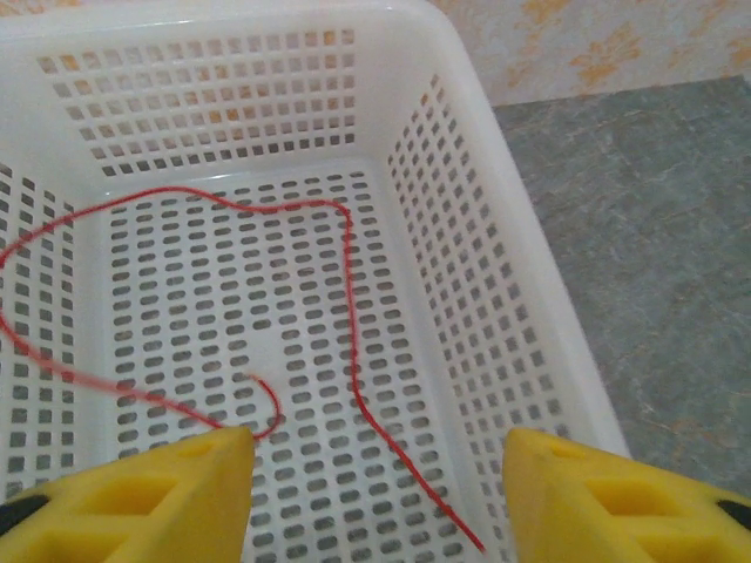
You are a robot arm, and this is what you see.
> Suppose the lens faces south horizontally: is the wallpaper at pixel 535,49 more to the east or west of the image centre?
West
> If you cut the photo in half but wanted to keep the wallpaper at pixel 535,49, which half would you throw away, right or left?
Left
